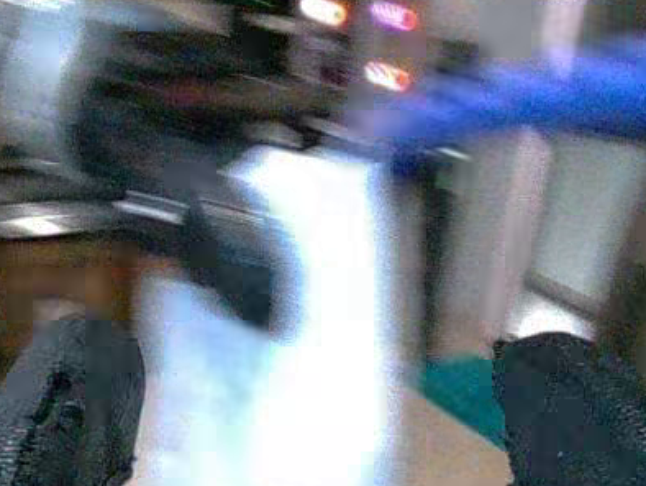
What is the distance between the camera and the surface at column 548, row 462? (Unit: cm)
about 8.3 cm

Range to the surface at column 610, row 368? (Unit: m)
about 0.084 m

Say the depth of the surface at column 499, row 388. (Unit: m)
about 0.101 m

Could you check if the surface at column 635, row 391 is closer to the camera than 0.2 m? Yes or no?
yes

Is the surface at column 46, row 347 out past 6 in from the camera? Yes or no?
no

